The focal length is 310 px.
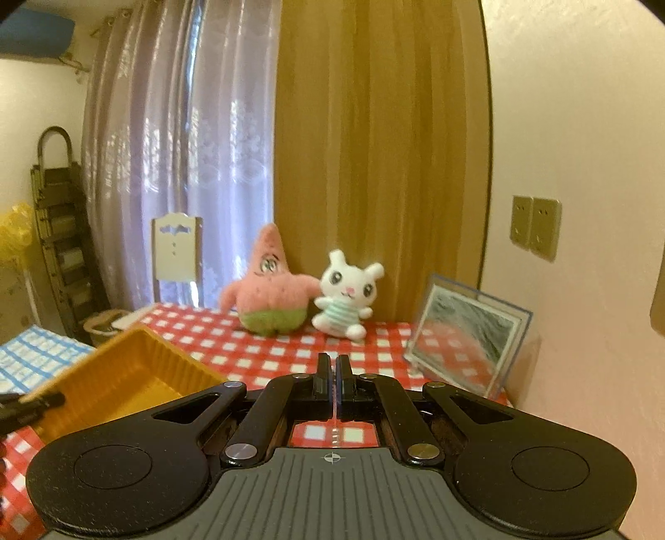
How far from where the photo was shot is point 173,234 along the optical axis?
1604mm

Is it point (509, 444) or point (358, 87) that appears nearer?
point (509, 444)

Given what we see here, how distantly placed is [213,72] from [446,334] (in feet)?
5.881

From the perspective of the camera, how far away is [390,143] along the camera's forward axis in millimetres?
632

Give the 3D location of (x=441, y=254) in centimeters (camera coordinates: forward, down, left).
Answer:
(69.5, -7.4, -25.6)

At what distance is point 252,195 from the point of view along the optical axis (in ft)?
5.170

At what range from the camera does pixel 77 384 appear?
1.011 feet

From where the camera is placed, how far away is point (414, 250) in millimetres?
701

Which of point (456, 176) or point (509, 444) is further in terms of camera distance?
point (456, 176)

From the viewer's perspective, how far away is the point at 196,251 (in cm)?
158.3

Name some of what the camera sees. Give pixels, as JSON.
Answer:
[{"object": "thin white pearl strand", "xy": [335, 423]}]

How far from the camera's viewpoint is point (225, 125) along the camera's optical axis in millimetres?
1462

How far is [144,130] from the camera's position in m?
1.489

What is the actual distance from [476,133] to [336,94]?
331mm

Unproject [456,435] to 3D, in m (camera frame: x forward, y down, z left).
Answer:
(0.063, 0.035, -0.029)

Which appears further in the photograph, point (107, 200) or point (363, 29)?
point (107, 200)

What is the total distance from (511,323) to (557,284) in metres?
0.092

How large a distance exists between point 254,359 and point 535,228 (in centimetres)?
56.8
